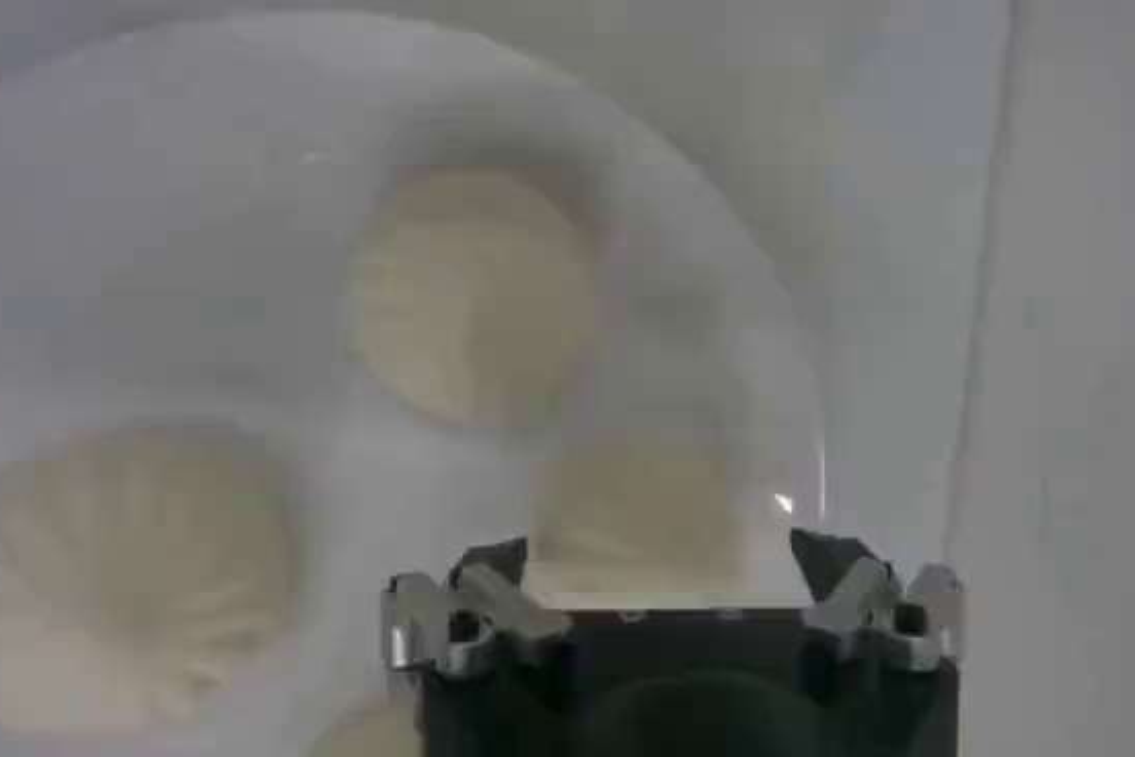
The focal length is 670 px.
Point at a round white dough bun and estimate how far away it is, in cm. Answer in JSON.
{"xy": [473, 284], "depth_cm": 22.5}
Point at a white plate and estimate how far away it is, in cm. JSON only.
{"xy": [190, 157], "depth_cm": 18.5}
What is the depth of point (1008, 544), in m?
0.340
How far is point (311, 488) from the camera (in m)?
0.211
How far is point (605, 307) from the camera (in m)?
0.242
